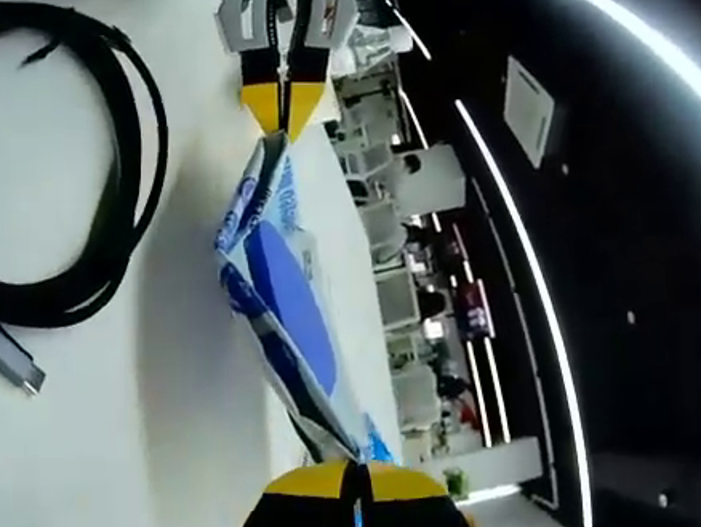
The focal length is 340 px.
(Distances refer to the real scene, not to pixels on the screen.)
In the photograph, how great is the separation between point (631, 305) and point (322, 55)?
3.117 metres

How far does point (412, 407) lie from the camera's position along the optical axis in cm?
244.2

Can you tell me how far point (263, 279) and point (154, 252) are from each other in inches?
2.29

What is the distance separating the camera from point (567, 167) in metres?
2.700

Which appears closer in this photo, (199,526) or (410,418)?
(199,526)

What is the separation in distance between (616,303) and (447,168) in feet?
9.041

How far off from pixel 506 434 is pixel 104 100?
194.21 inches

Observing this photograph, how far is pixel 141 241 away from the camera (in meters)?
0.137

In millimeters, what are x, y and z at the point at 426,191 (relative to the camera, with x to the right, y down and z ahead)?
(991, -963, 4324)

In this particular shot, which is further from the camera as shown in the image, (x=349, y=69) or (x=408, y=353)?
(x=408, y=353)

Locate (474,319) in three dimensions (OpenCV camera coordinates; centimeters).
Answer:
(123.4, 53.2, 317.4)

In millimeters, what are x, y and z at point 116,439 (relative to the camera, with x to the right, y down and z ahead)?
(-87, 61, 90)

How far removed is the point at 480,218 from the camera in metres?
4.312

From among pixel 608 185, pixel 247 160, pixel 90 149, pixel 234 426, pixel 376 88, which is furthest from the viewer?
pixel 376 88

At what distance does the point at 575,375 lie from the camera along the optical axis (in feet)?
10.204

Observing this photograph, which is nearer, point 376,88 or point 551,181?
point 551,181

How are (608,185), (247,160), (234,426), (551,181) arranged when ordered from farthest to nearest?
1. (551,181)
2. (608,185)
3. (247,160)
4. (234,426)

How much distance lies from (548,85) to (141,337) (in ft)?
11.627

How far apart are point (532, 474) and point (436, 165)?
441.9cm

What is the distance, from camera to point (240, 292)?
139 mm

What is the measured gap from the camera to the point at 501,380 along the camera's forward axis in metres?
4.004

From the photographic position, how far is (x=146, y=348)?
123 millimetres

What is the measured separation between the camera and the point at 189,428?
133mm
